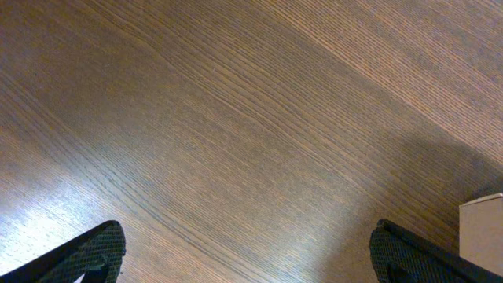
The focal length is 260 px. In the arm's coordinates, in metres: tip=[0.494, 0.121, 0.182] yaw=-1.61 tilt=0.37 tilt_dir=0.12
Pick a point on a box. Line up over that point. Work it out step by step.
Box: pixel (481, 212)
Where the gripper would land: (262, 156)
Gap right in the picture ≈ 0.211 m
Gap up in the picture ≈ -0.045 m
Picture right, in the arm's axes = (cos(yaw), sin(yaw)) = (cos(-1.61), sin(-1.61)) = (-0.039, -0.999)
Picture up, in the arm's axes = (-sin(yaw), cos(yaw)) = (0.999, -0.039)
Move = gap right × picture right + gap up × picture up = 0.211 × (-0.039, -0.999) + (-0.045) × (0.999, -0.039) = (-0.053, -0.209) m
Target = tip + move = (0.494, 0.121) + (-0.053, -0.209) = (0.441, -0.088) m
Distance to move = √((-0.053)² + (-0.209)²) = 0.216 m
Lined up before moving (within 0.02 m)? 0.216 ≥ 0.02, so no
